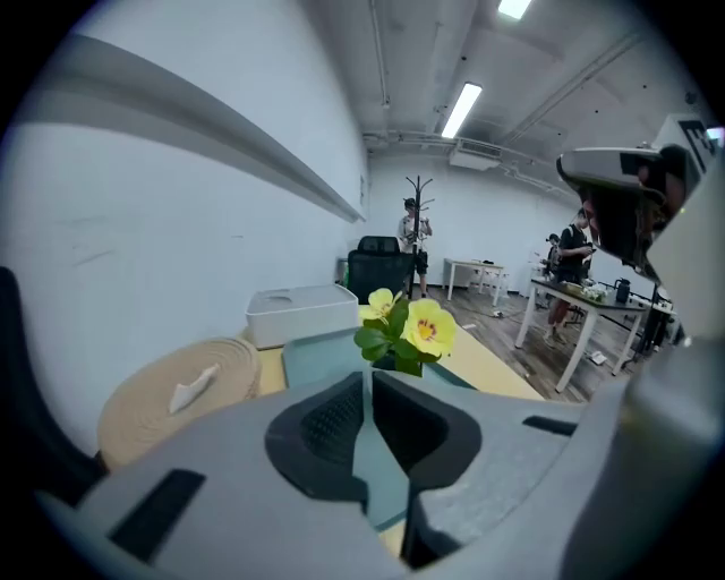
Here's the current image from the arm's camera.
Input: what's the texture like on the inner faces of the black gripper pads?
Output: they're covered in a fine grid of little bumps or dimples.
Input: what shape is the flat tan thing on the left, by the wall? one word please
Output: round
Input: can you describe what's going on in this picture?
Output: a gripper is pointed at some yellow flowers with green leaves on a table, next to a white box and a flat tan item. behind that is a room with white walls, a coat stand, a black chair and more tables. a few people are standing around in the background.
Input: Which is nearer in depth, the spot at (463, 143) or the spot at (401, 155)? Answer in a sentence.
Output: The spot at (463, 143) is closer to the camera.
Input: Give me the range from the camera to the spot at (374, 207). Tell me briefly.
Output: Looks like 3.79 m.
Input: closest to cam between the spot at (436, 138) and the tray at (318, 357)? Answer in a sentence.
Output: Pretty sure it's the tray at (318, 357).
